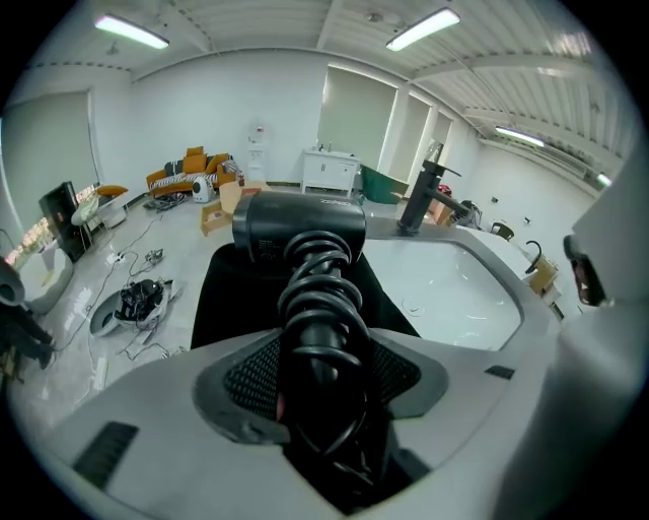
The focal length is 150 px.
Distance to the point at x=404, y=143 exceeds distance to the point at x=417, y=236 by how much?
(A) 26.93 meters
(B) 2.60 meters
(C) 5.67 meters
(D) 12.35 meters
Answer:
B
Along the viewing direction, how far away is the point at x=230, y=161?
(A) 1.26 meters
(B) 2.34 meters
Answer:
B
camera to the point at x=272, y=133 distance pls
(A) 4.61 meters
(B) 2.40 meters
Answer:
B
